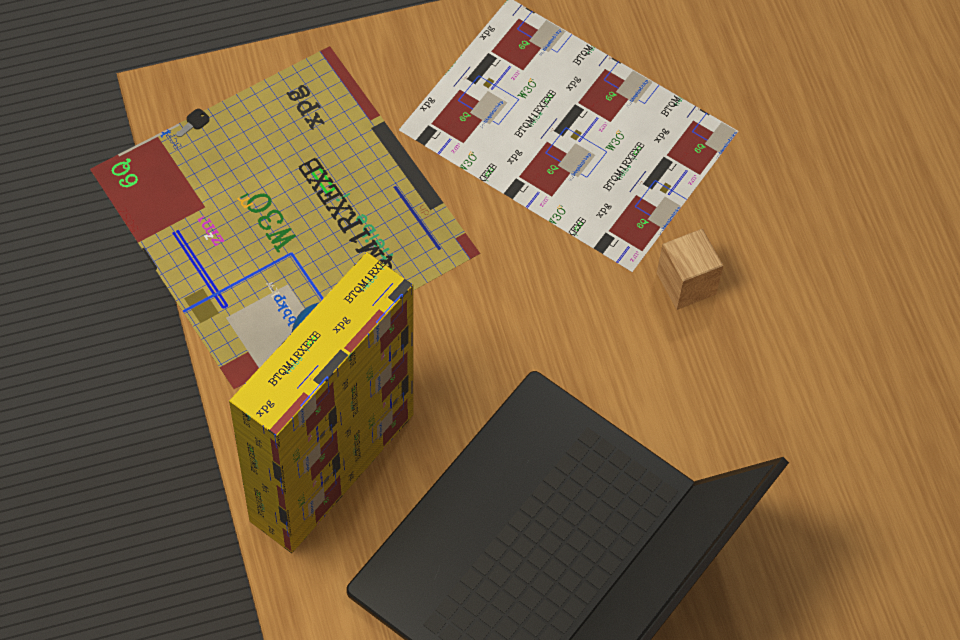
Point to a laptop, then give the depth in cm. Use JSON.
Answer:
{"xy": [553, 532], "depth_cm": 222.3}

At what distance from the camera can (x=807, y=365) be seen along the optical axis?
7.635 feet

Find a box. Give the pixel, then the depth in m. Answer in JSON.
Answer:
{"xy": [326, 402], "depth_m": 2.032}

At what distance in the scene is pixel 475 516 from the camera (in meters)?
2.230

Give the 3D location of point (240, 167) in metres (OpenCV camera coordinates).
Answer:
(-0.253, -0.161, 2.415)

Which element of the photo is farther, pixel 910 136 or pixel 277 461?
pixel 910 136

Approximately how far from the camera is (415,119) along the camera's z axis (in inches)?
96.39

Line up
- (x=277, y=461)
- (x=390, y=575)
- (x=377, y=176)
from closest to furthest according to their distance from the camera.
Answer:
(x=277, y=461)
(x=390, y=575)
(x=377, y=176)

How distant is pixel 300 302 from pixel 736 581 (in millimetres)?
526

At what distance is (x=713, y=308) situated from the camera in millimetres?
2354

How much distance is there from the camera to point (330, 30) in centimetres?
249.8

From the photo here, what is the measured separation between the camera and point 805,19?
2.520 metres

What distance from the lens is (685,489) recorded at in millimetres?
2248

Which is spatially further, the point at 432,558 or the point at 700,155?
the point at 700,155

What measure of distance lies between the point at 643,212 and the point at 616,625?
1.659 ft

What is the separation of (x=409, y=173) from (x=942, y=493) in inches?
25.29

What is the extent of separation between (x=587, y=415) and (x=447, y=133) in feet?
1.192

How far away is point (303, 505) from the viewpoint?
7.078 ft

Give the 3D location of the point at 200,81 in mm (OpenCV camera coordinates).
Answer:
(-301, -257, 2463)
